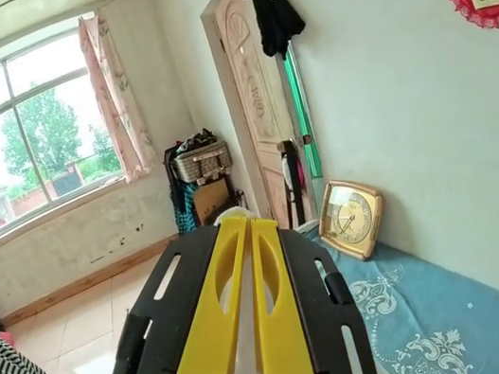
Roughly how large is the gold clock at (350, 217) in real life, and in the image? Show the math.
Real size ≈ 37.2 cm
Edge pixels: (343, 251), (357, 184)
Apparent size = sqrt((357 - 343)^2 + (251 - 184)^2) = 68 px
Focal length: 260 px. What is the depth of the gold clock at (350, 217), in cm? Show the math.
Distance from the camera = focal length * real size / apparent size = 260 * 37.2 / 68 = 142.2 cm
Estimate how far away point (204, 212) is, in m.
2.89
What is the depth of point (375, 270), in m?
1.19
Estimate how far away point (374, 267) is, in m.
1.21
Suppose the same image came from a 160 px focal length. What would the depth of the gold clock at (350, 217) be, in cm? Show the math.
Distance from the camera = focal length * real size / apparent size = 160 * 37.2 / 68 = 87.5 cm
